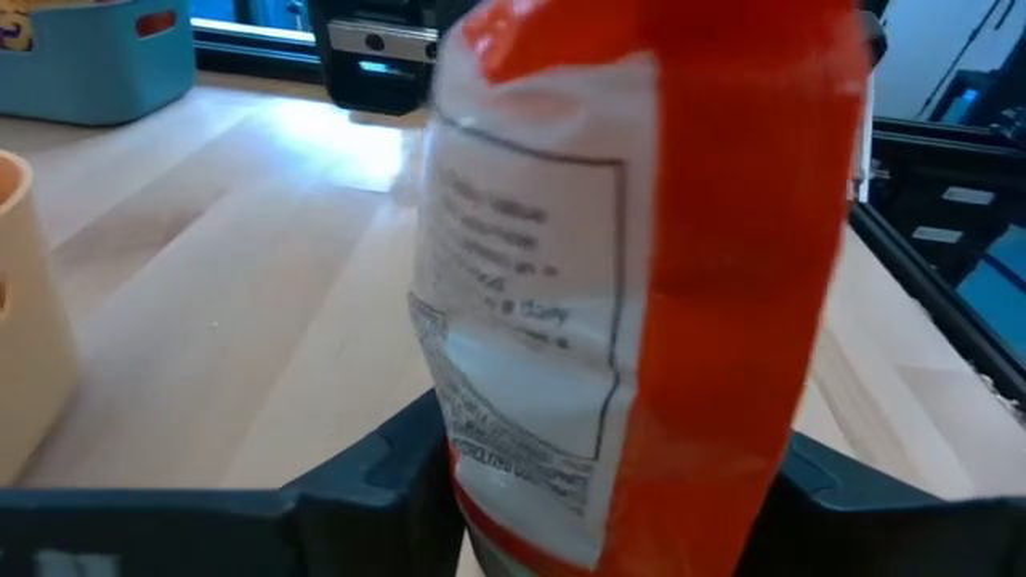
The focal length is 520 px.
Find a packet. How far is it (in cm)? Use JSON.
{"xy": [638, 145], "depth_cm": 4.5}
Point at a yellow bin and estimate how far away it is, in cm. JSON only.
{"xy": [37, 342], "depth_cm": 15.5}
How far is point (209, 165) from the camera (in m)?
0.342
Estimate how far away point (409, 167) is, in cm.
37.0
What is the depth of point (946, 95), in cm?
204.2
